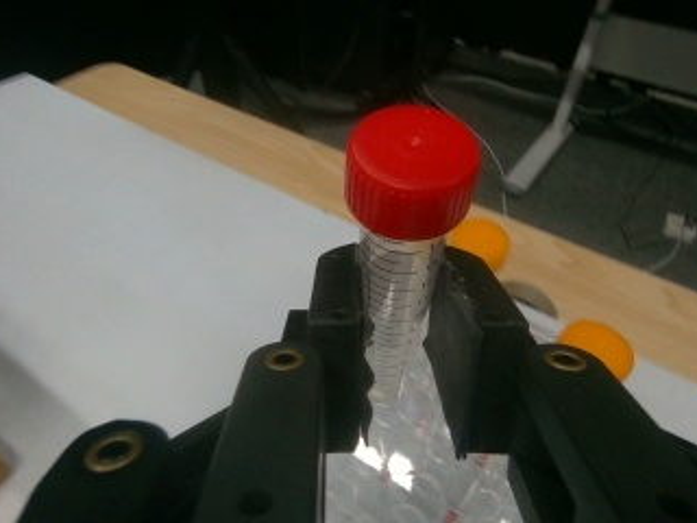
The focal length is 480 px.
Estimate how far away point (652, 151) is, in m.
1.530
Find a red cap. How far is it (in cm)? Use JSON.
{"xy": [412, 147], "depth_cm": 6.7}
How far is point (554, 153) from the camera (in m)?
1.482
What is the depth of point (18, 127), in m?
0.437
